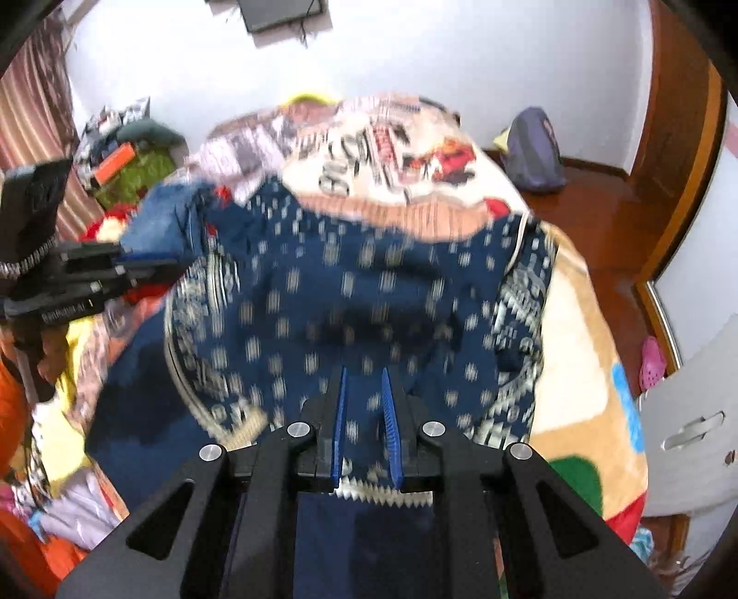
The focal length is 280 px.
Quick one: point (348,496) or point (290,415), which is farther out from the camera?
Options: point (348,496) | point (290,415)
=> point (290,415)
Say the depth of point (210,485).
Options: 2.9 cm | 5.1 cm | 8.9 cm | 1.7 cm
=> 5.1 cm
From where this photo was taken, how far away is point (374,494)?
Options: 17.0 cm | 9.0 cm
=> 17.0 cm
Find the distance between point (374,494) and point (409,513).
Options: 12.7 cm | 3.0 cm | 6.2 cm | 25.9 cm
=> 3.0 cm
What distance is point (179,491) from the camera at?
Options: 9.8 cm | 19.8 cm | 4.8 cm
=> 4.8 cm
Which is farther away in this picture, point (520,349) or point (409,513)?
Options: point (409,513) | point (520,349)
=> point (520,349)
Find the distance between point (290,415) and point (520,349).
Options: 19.8 cm | 9.5 cm
=> 19.8 cm
Next, the distance between point (348,496) and point (210,485).
Options: 30.2 cm | 61.0 cm | 14.9 cm
=> 14.9 cm
